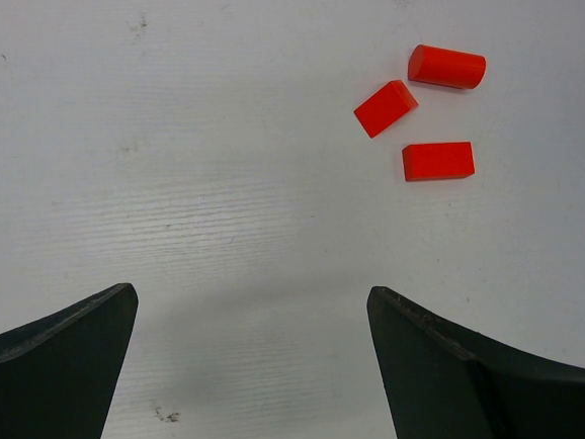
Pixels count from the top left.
### Suppose the cylinder at (433, 65) gets bumped leftward in the photo. Does that move it toward the centre?
(A) no (B) yes
(B) yes

### To get the rectangular block at (426, 161) out of the picture by the longest sideways route, do I slide it right or left?
(A) right (B) left
(B) left

### If the gripper moves left in the camera's view, relative to the cylinder at (433, 65) is it heading away from it or toward it?
(A) away from it (B) toward it
(A) away from it

### When listing objects in order starting from the image's left edge, does the rectangular block at (426, 161) come after or before the gripper?
(A) after (B) before
(A) after

